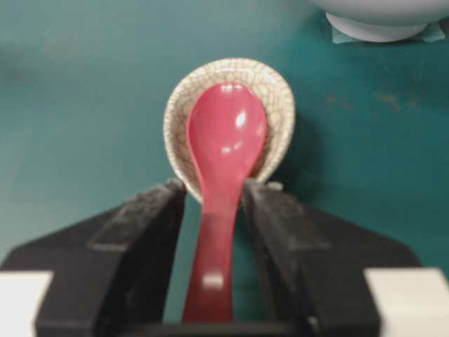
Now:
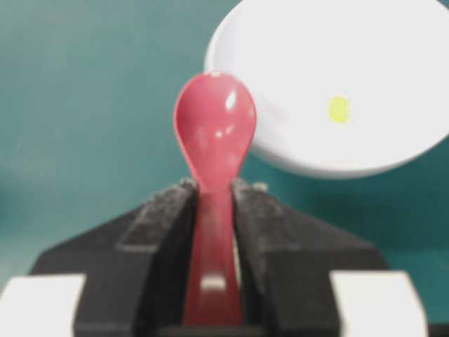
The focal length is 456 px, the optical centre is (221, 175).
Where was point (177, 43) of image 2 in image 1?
out of view
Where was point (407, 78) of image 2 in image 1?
out of view
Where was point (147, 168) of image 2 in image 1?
[189, 48]
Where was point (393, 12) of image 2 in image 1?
out of view
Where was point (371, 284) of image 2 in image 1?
on the gripper
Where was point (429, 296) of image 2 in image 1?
out of view
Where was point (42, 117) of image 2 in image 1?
[79, 10]
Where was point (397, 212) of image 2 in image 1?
out of view
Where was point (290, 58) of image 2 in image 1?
out of view
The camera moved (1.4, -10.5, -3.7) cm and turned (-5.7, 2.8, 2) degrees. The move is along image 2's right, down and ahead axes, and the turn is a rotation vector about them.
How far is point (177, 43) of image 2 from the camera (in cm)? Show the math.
Same point in image 1: out of view, so can't triangulate
Depth by eye: about 38.0 cm
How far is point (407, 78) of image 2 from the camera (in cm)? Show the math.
Same point in image 1: out of view, so can't triangulate
Depth by eye: about 30.0 cm
